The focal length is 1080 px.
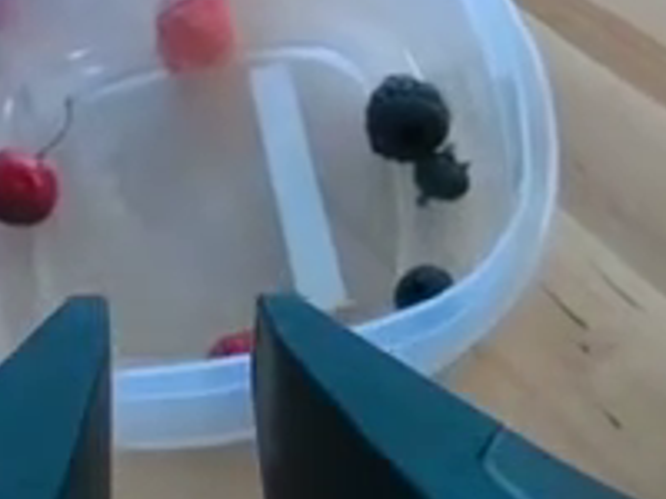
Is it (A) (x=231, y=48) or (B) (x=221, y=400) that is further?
(A) (x=231, y=48)

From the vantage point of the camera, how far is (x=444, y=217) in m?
0.316

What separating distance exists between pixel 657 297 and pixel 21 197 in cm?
17.5

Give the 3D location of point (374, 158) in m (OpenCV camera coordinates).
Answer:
(0.011, -0.027, 0.329)

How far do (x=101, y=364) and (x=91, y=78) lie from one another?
28.1 centimetres

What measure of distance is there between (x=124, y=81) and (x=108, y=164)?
0.110 ft

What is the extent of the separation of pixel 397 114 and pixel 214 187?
58 mm

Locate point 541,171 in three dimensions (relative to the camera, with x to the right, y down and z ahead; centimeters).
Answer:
(5.5, -2.2, 31.9)

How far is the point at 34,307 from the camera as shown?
31.1cm

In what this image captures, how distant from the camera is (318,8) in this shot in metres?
0.361

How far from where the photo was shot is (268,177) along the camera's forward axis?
0.329 metres

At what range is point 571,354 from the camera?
29.3 centimetres

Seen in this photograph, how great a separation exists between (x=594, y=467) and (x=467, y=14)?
0.149 meters

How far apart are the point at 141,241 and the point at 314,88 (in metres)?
0.074

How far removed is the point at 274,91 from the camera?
0.345 m

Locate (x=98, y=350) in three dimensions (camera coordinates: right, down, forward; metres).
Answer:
(-0.020, 0.009, 0.090)

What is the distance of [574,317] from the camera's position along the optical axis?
0.298 metres

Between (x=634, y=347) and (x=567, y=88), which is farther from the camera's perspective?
(x=567, y=88)

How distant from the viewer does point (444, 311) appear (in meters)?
0.252

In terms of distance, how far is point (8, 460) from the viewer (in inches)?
2.72

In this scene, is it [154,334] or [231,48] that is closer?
[154,334]
